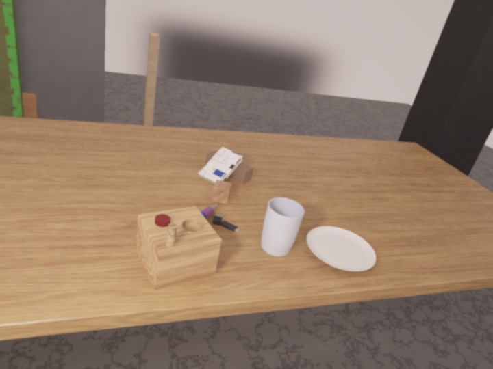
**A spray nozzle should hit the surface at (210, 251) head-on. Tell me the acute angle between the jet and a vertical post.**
~90°

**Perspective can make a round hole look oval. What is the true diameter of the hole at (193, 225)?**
~0.038 metres

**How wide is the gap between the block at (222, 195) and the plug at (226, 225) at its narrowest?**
~0.072 metres

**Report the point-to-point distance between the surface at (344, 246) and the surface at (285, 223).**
~0.181 metres

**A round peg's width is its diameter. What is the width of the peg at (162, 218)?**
~0.025 metres

